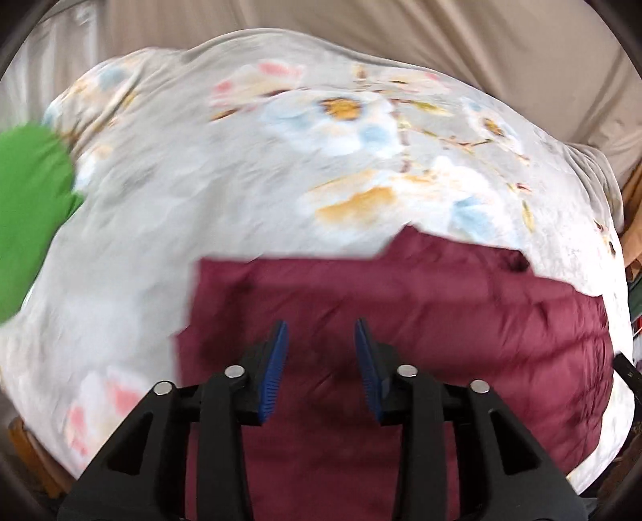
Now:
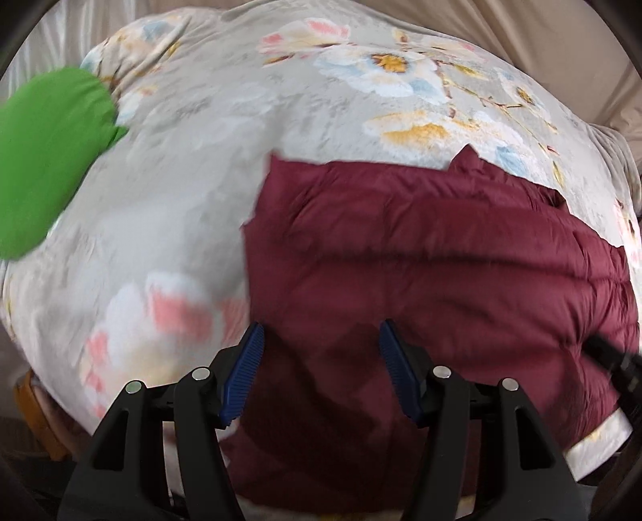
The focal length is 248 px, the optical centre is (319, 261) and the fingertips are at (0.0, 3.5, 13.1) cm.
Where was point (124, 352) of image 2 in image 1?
[98, 427]
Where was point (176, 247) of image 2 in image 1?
[126, 343]
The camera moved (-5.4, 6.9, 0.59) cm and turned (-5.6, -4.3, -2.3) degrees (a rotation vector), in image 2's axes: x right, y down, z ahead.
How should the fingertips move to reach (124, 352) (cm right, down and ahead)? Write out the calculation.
Same point in image 1: (98, 427)
Lens distortion: too large to triangulate
Estimated depth ≈ 15.5 cm
Right of the camera ≈ -17.1 cm
Down from the camera ≈ 8.1 cm
From the fingertips = (right, down, depth) − fingertips = (-17.1, 8.1, 15.5) − (0.0, 3.5, 13.1) = (-17.1, 4.6, 2.4) cm
Between the fingers? no
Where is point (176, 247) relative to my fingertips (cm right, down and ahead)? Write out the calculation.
Same point in image 1: (126, 343)
Lens distortion: too large to triangulate
Estimated depth ≈ 19.7 cm
Right of the camera ≈ -12.9 cm
Down from the camera ≈ -1.2 cm
From the fingertips = (right, down, depth) − fingertips = (-12.9, -1.2, 19.7) − (0.0, 3.5, 13.1) = (-12.9, -4.7, 6.6) cm
Between the fingers? no
